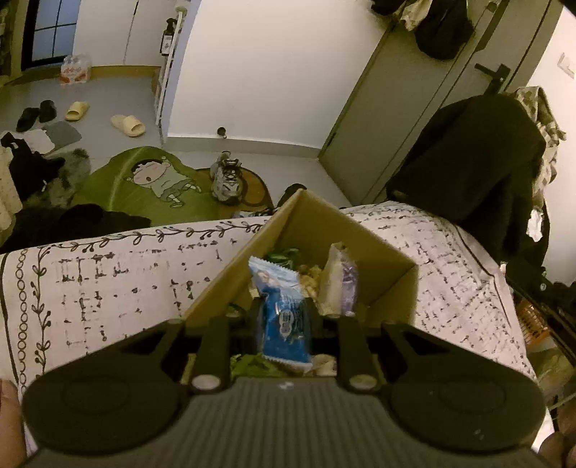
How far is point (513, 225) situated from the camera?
1.537ft

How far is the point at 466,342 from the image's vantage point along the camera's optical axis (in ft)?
1.099

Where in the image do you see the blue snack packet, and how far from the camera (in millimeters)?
(284, 317), 136 millimeters

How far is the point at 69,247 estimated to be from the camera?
0.215 metres

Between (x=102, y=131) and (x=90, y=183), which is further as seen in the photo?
(x=102, y=131)

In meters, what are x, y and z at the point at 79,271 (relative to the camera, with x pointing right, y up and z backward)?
(-0.206, -0.032, -0.209)

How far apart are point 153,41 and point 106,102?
2.479ft

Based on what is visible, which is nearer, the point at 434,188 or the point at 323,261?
the point at 323,261

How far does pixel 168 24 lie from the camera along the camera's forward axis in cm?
91.5

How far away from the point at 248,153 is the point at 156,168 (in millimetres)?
508

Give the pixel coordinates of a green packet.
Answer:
(284, 253)

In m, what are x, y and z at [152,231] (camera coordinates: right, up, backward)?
(-0.150, 0.010, -0.276)

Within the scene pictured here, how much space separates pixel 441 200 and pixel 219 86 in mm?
997

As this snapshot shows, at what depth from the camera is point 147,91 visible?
56.41 inches

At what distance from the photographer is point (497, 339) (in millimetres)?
361

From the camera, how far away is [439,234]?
510mm

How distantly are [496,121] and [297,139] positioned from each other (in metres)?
1.160

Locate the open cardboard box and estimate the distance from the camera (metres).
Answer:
(389, 252), 0.271 metres

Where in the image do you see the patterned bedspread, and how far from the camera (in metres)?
[108,281], 0.222 metres

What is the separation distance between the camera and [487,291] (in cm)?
44.4

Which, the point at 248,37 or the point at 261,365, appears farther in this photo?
the point at 248,37
